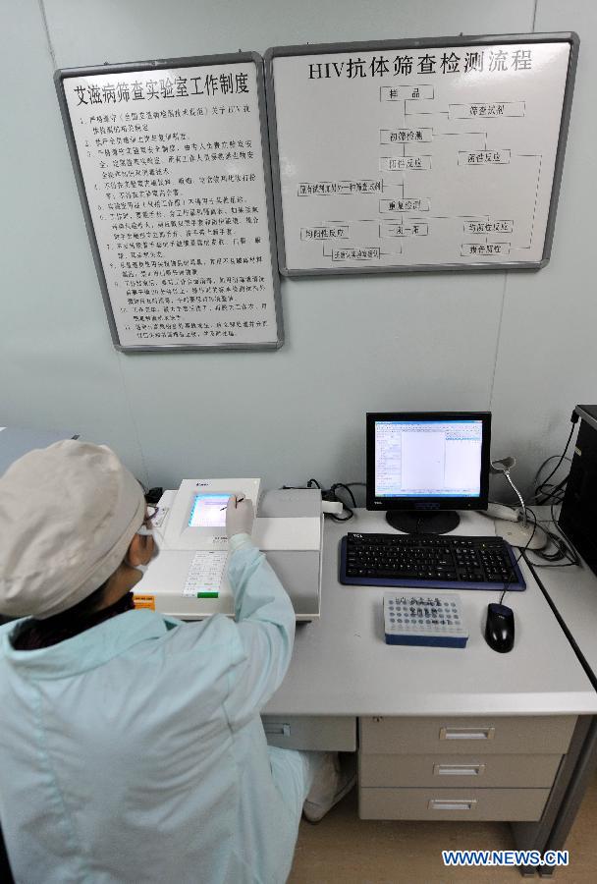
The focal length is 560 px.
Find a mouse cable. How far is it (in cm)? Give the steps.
Pixel: (518, 556)
Endpoints: (500, 603), (534, 514)
Size in pixels = √((534 − 500)² + (603 − 514)²) = 95 px
True size ≈ 24.3 cm
Distance from the camera = focal length × true size / size in pixels = 560 × 24.3 / 95 = 143.2 cm
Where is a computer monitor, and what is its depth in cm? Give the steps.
Pixel: (427, 467)
Endpoints: (367, 499), (490, 433)
Size in pixels = √((490 − 367)² + (499 − 433)²) = 140 px
True size ≈ 38.7 cm
Distance from the camera = focal length × true size / size in pixels = 560 × 38.7 / 140 = 154.8 cm
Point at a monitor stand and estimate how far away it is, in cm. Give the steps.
Pixel: (423, 521)
Endpoints: (386, 520), (459, 522)
Size in pixels = √((459 − 386)² + (522 − 520)²) = 73 px
True size ≈ 21.1 cm
Distance from the camera = focal length × true size / size in pixels = 560 × 21.1 / 73 = 161.9 cm
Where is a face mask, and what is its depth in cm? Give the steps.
Pixel: (155, 547)
Endpoints: (144, 574), (148, 527)
Size in pixels = √((148 − 144)² + (574 − 527)²) = 47 px
True size ≈ 8.3 cm
Distance from the camera = focal length × true size / size in pixels = 560 × 8.3 / 47 = 98.9 cm
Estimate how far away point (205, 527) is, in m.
1.404
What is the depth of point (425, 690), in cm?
118.9
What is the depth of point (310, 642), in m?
1.301
